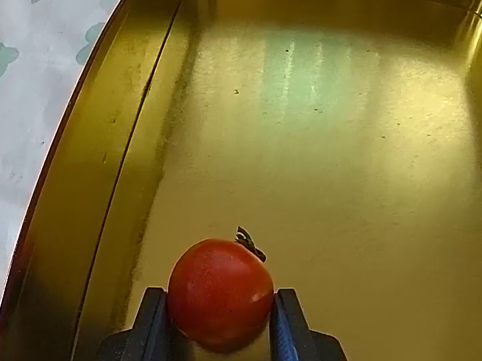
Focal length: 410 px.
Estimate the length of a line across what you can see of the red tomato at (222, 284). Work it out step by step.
Actual size: about 3.3 cm
Endpoints: (204, 349), (235, 241)
Size in pixels = sqrt((235 - 204)^2 + (349 - 241)^2) = 112 px
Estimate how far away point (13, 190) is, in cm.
16.1
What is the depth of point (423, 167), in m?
0.150
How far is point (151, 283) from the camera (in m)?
0.139
